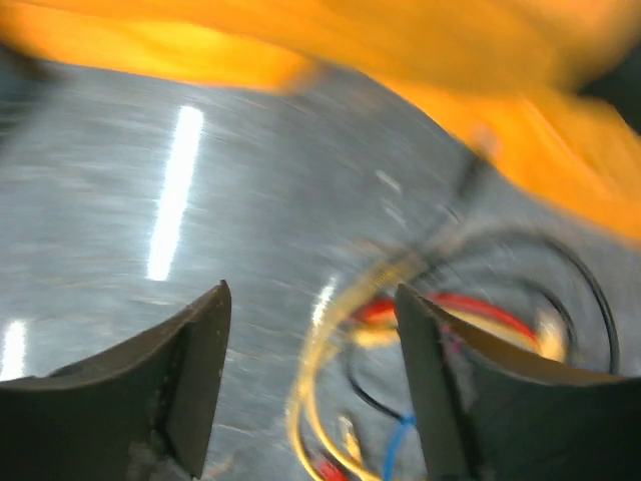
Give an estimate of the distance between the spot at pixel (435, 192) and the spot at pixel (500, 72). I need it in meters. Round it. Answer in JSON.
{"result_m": 0.11}
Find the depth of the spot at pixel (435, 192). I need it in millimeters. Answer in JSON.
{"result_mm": 268}
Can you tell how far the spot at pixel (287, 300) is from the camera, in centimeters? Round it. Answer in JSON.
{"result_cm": 30}
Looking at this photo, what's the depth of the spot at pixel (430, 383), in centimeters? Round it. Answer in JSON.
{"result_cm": 11}
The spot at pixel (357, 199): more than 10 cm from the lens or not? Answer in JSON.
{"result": true}
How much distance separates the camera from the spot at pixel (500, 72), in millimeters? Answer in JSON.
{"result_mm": 167}
